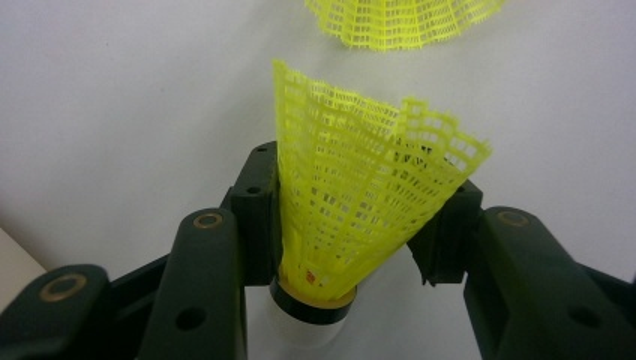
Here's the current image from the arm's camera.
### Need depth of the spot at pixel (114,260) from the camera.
12.0 cm

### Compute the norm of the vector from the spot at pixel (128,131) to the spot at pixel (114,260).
4.8 cm

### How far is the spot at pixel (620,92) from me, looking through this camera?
11.9 cm

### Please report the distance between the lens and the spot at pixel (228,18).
11.8 cm

